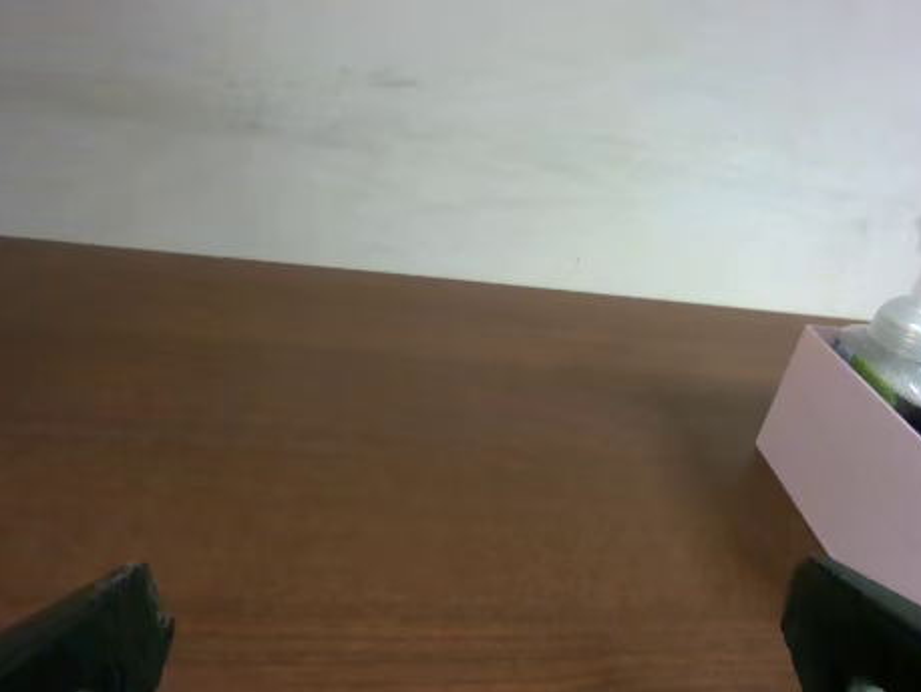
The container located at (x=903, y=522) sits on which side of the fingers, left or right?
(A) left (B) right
(B) right
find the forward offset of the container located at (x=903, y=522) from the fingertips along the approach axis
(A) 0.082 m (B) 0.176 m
(B) 0.176 m
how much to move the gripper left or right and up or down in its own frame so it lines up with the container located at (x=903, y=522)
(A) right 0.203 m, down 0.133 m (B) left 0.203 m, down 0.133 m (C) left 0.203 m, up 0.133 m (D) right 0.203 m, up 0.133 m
(A) right 0.203 m, down 0.133 m
